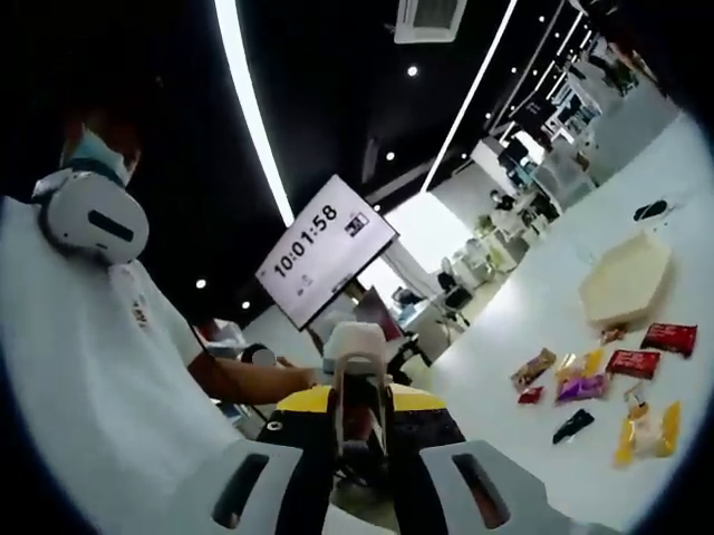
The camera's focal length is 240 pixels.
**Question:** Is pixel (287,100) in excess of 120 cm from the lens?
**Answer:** Yes.

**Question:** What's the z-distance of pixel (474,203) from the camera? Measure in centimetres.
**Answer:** The depth is 517.1 cm.

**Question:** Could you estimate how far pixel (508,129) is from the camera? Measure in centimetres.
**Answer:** 442.9 cm from the camera.

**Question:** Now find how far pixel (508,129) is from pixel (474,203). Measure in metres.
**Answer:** Close to 2.445 m.

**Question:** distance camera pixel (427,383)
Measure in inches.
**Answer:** Estimated at 24.3 in.

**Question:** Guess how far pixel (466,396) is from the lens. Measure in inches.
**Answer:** Approximately 16.1 in.

